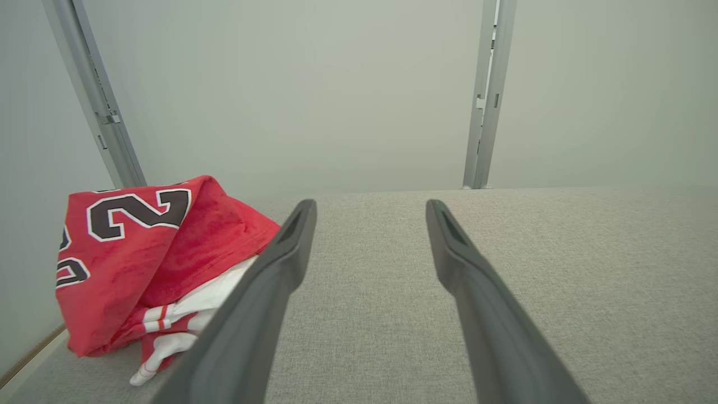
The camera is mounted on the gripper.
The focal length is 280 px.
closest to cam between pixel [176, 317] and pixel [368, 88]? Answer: Pixel [176, 317].
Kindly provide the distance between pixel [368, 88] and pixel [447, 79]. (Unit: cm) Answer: 20.1 centimetres.
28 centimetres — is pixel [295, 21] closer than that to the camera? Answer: No.
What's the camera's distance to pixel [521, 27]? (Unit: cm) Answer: 63.6 centimetres.
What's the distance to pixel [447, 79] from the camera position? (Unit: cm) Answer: 68.7 centimetres.
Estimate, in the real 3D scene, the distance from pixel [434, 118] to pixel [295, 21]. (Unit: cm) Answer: 41.7 centimetres.
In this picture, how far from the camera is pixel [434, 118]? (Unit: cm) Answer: 72.9 centimetres.
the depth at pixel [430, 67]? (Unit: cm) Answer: 67.6 centimetres.
